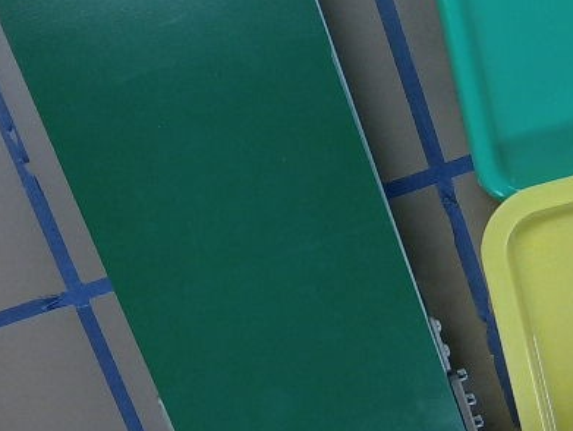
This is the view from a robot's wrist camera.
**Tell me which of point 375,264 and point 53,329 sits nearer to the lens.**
point 375,264

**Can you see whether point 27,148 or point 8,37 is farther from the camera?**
point 27,148

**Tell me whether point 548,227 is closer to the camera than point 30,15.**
no

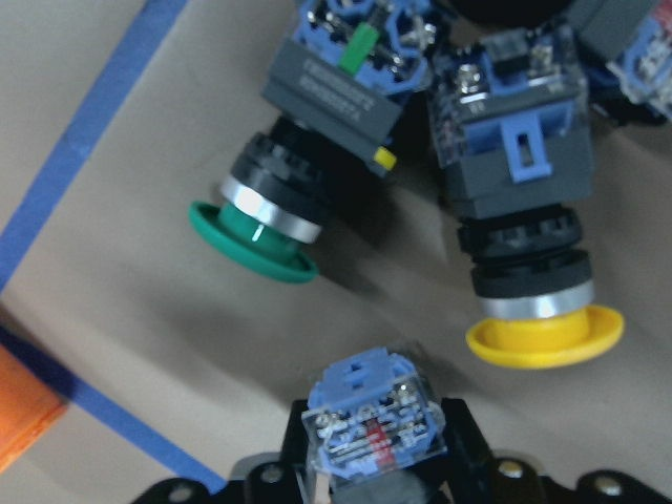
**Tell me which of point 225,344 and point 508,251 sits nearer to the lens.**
point 508,251

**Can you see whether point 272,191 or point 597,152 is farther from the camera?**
point 597,152

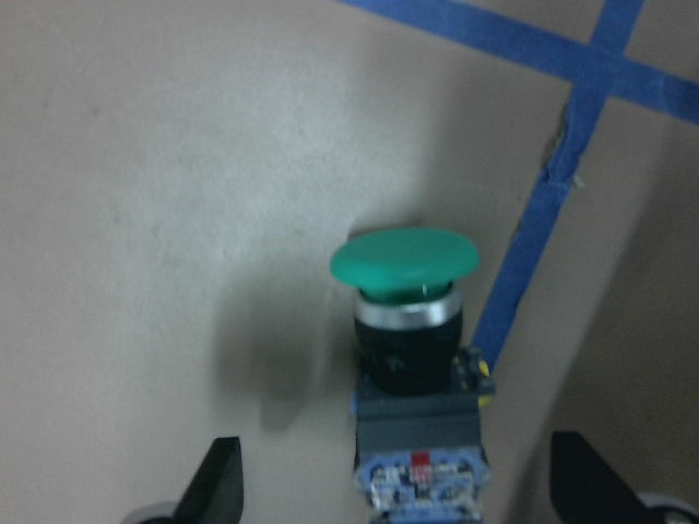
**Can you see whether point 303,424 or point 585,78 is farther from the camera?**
point 303,424

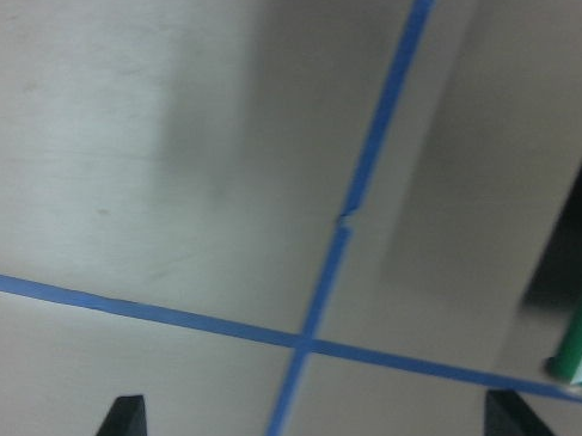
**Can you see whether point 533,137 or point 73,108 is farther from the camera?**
point 533,137

